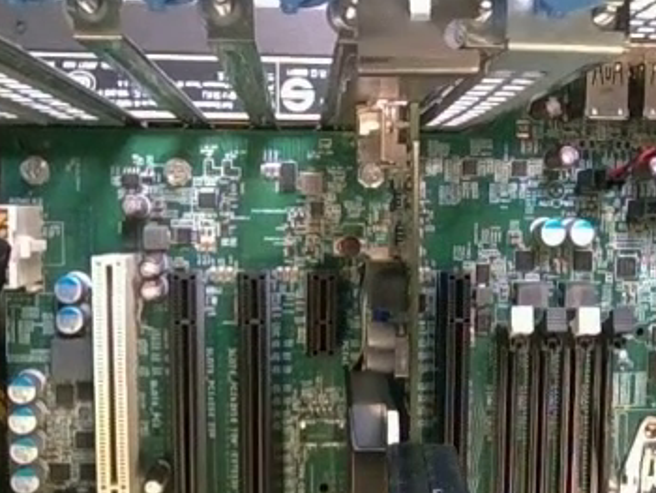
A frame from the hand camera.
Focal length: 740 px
lens-to-surface at [10, 34] distance: 4.7 inches.
lens-to-surface at [293, 392] distance: 9.0 inches.
lens-to-surface at [199, 345] distance: 8.8 inches.
lens-to-surface at [328, 188] distance: 9.0 inches.
